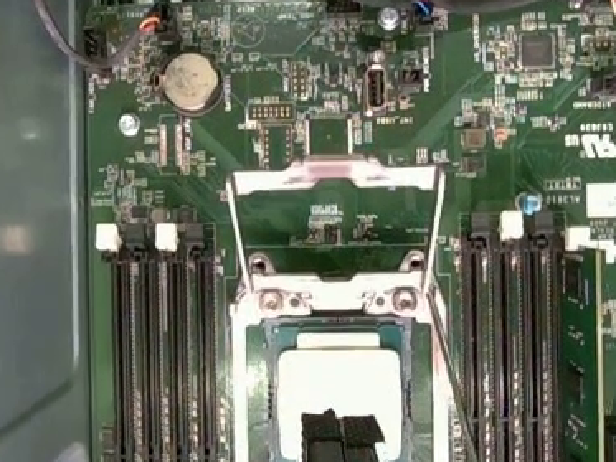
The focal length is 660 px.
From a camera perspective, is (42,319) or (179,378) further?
(179,378)

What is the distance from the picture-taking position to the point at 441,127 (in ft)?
0.76

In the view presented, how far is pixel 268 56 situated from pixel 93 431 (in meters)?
0.15

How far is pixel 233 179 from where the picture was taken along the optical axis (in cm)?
22.6

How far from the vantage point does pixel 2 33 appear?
18.1cm

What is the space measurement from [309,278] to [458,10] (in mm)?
103

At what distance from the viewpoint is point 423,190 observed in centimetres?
23.1

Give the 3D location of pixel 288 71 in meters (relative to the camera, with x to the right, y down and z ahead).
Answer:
(-0.007, -0.057, 0.231)

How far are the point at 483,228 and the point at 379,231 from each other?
0.04 m

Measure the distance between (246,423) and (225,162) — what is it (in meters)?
0.09

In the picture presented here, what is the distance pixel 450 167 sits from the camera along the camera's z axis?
9.04 inches

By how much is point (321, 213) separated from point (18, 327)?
10.5 cm

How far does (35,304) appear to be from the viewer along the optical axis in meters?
0.20

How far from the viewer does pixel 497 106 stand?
229 millimetres

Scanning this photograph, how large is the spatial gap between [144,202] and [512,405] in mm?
149

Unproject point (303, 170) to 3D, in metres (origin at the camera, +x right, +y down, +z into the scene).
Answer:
(-0.002, -0.021, 0.228)

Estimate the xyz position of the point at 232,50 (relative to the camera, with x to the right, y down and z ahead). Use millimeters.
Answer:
(-28, -65, 232)

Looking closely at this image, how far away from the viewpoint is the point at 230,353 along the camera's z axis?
0.779ft

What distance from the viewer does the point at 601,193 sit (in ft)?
0.75

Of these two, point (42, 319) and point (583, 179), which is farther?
point (583, 179)
